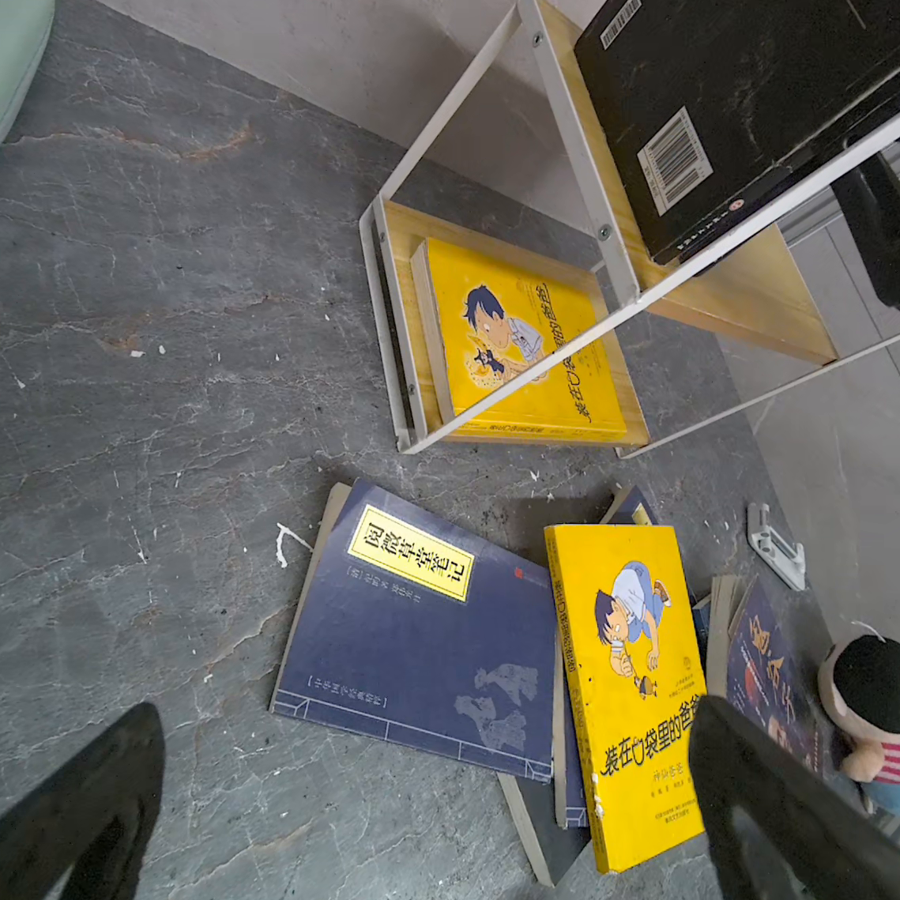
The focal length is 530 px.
Looking from the camera, should the label 'the yellow book at column 617, row 567 is on the right of the navy book at column 423, row 640' be rejected?

No

Switching this landscape shot to portrait by rotating it 90 degrees to the left, is the navy book at column 423, row 640 below or above the yellow book at column 617, row 567?

Below

